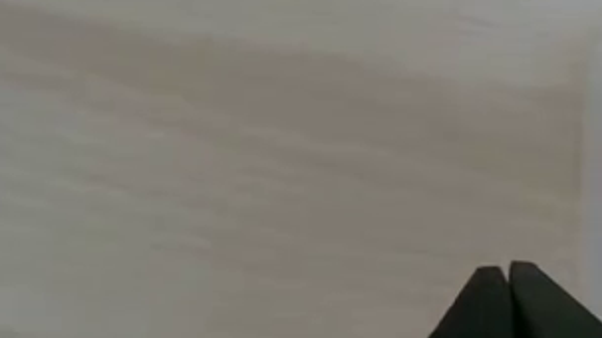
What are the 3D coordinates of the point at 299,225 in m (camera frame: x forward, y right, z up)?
(0.170, 0.000, -0.015)

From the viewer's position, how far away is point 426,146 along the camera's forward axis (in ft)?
0.522

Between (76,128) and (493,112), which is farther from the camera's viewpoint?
(76,128)

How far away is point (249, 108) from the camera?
17.1 centimetres

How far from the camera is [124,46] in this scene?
0.587ft

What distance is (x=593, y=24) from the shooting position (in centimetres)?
14.6

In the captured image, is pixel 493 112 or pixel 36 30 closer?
pixel 493 112

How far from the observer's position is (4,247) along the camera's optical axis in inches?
7.65

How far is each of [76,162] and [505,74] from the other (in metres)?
0.115

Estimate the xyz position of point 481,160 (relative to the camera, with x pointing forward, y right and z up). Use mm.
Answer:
(155, 45, 2)

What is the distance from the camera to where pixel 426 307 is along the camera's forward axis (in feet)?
0.534

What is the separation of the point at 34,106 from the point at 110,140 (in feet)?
0.073

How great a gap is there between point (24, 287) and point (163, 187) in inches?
1.97

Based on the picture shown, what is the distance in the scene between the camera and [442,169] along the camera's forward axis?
15.8 cm

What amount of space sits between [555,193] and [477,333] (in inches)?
3.43

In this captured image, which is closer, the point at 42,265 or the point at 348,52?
the point at 348,52

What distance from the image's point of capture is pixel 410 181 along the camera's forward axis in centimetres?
16.1

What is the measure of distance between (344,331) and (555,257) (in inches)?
2.28

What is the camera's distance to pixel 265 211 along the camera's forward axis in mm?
172

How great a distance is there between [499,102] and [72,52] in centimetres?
11.1

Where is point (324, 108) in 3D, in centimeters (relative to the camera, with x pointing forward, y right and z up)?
(16.5, 0.7, 1.5)
